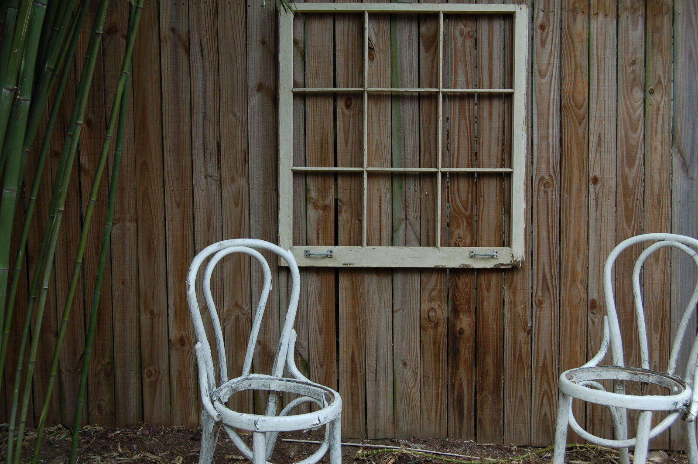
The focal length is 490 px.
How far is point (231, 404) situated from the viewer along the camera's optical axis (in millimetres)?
2008

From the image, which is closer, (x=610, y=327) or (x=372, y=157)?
(x=610, y=327)

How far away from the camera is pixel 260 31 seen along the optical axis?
6.33 feet

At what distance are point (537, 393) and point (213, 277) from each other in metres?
1.38

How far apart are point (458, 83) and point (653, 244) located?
0.90 meters

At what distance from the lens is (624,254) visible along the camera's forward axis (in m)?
1.92

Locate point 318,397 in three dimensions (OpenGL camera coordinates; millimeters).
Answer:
(-86, -463, -1364)

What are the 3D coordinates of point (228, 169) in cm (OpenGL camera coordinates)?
(-48, 25, -195)

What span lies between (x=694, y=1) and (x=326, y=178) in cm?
159

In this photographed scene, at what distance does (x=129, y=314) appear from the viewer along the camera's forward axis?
200 centimetres

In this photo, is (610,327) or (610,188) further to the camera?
(610,188)

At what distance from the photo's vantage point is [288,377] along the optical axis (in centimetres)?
192

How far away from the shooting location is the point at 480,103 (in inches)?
75.4

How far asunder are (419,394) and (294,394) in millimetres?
515

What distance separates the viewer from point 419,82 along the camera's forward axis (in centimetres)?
192

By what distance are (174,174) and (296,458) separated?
123cm

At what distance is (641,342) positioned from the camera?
5.16ft

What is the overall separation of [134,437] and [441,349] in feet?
4.23

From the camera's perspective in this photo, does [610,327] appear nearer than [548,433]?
Yes

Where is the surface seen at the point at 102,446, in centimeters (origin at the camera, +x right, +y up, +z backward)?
(-97, -84, -191)

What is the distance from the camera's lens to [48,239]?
1609mm
